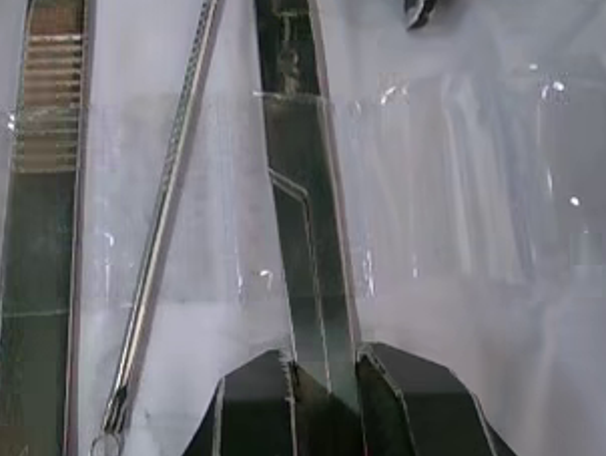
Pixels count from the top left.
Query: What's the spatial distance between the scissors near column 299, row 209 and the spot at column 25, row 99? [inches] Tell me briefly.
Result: Estimated: 1.8 in.
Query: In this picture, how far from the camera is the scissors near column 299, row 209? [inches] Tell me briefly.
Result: 4.6 in, roughly.
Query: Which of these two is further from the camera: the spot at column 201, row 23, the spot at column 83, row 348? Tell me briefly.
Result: The spot at column 201, row 23, it's more distant.
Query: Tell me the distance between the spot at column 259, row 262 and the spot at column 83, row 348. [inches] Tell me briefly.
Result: Close to 1.1 in.
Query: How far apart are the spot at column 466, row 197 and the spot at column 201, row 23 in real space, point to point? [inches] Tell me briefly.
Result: About 2.0 in.
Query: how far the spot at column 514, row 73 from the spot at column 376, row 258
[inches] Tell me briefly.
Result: It comes to 1.5 in.
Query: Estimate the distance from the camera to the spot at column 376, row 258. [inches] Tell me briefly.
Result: 4.5 in or so.
